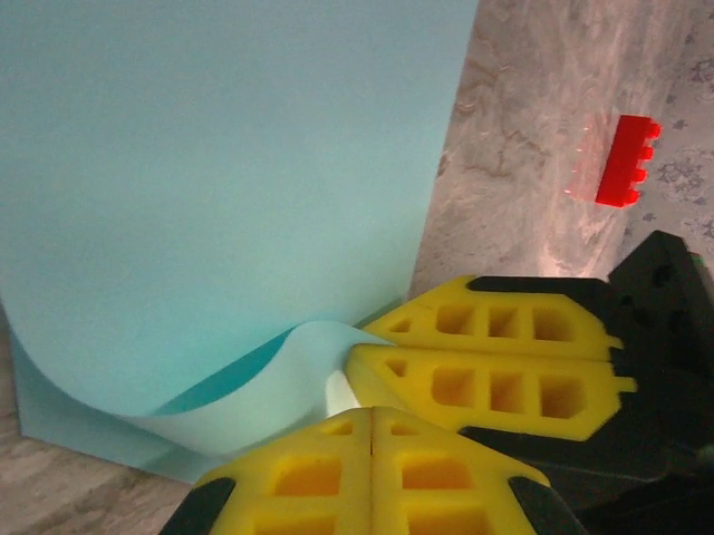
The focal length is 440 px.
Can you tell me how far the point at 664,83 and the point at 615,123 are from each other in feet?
0.567

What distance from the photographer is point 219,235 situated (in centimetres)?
7.9

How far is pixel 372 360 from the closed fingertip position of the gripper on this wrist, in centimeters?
2.0

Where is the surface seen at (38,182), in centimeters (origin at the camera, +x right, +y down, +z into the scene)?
(-4.1, -1.1, 5.5)

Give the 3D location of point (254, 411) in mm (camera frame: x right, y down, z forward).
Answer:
(-23, 31, 93)

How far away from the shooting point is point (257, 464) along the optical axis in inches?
2.67

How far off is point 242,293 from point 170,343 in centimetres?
1.7

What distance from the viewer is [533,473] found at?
6.4cm

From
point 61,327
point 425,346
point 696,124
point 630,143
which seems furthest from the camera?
point 696,124

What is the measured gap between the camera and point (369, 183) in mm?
109

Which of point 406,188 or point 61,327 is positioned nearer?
point 61,327

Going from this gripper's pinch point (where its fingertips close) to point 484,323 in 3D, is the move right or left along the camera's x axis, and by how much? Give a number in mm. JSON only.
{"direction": "right", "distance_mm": 31}

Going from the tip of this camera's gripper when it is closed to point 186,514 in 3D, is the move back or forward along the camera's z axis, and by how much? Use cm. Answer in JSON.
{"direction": "back", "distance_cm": 3.7}

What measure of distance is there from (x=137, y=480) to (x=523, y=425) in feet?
0.256

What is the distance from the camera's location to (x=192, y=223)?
74mm

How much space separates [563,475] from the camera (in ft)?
0.288

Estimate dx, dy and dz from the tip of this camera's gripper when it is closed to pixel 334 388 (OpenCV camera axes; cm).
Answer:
(-0.9, -0.4, 2.0)

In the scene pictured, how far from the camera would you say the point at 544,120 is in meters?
0.192

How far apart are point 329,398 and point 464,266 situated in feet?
0.274

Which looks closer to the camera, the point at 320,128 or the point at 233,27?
the point at 233,27

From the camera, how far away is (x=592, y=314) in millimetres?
112

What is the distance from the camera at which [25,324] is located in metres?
0.059

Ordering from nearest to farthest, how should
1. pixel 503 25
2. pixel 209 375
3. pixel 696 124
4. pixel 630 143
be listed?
pixel 209 375
pixel 503 25
pixel 630 143
pixel 696 124

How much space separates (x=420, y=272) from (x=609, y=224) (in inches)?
13.80

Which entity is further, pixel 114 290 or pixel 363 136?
pixel 363 136

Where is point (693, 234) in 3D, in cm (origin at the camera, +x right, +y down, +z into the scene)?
(41.2, -4.2, 53.9)
